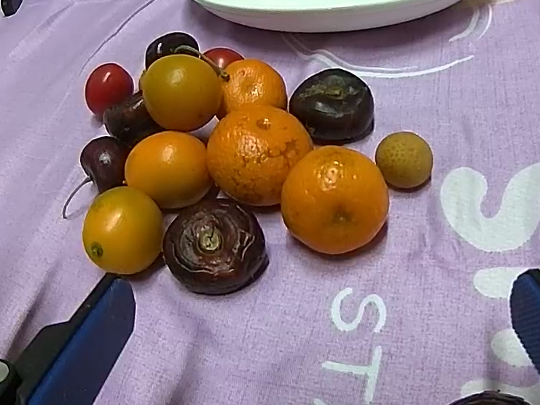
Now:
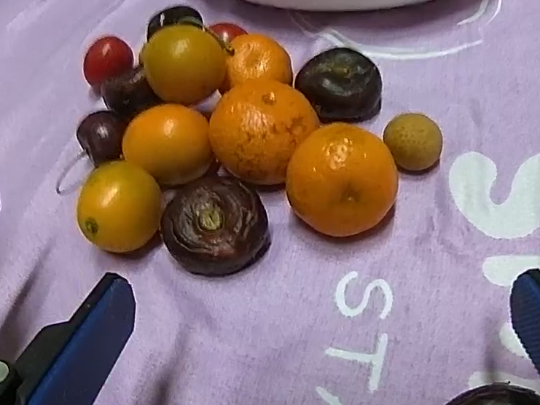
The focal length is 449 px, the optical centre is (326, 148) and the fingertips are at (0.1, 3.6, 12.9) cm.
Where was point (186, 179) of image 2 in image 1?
[186, 203]
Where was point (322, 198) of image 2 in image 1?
[314, 219]
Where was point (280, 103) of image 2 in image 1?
[273, 128]
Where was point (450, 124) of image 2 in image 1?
[440, 141]
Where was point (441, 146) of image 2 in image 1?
[432, 163]
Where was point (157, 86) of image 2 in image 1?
[155, 114]
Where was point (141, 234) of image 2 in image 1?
[145, 256]
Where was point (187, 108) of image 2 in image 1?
[185, 134]
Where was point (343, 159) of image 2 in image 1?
[334, 181]
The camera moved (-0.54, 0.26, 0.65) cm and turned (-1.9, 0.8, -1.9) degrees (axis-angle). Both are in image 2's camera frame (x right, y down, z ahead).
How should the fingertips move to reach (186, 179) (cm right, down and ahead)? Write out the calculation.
Same point in image 1: (186, 203)
Lens distortion: small
Without the rotation = (186, 203) rotated by (1.9, -0.8, 1.9) degrees = (178, 183)
Disparity in x = 178 - 186 = -8 px, too small to triangulate
Estimated depth ≈ 18.2 cm
Right of the camera ≈ -5.9 cm
Down from the camera ≈ 1.3 cm
Offset = (right, down, depth) - fingertips = (-5.9, 1.3, 18.2) - (0.1, 3.6, 12.9) = (-6.0, -2.3, 5.3) cm
Would closing now pinch that exact spot? no
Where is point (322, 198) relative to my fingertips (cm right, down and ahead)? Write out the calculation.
Same point in image 1: (314, 219)
Lens distortion: small
Without the rotation = (314, 219) rotated by (1.9, -0.8, 1.9) degrees = (306, 203)
Disparity in x = 306 - 322 = -16 px
Pixels from centre = 306 - 326 = -20 px
Depth = (focal length × move right - pixels from centre × move ahead) / disparity = (449 × (-0.54) - (-20) × 0.65) / (-16) = (-242.46 - (-13)) / (-16) = -229.46 / (-16) = 14.3 cm
Right of the camera = (x - centre x) × depth / focal length = (322 - 326) × 14.3 / 449 = -0.1 cm
Down from the camera = (y - centre y) × depth / focal length = (198 - 148) × 14.3 / 449 = 1.6 cm
Offset = (right, down, depth) - fingertips = (-0.1, 1.6, 14.3) - (0.1, 3.6, 12.9) = (-0.2, -2.0, 1.4) cm
Would closing now pinch that exact spot? no
